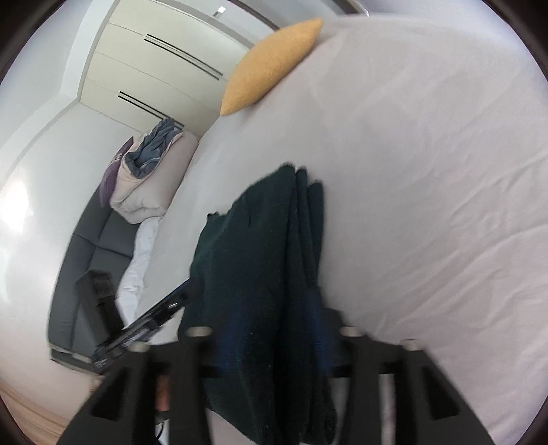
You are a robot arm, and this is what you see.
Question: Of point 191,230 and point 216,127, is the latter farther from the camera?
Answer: yes

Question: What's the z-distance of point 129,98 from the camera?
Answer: 159.2cm

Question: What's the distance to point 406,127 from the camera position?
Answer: 14.8cm

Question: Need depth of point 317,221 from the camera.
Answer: 19.5cm

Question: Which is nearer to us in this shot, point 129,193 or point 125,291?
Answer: point 125,291

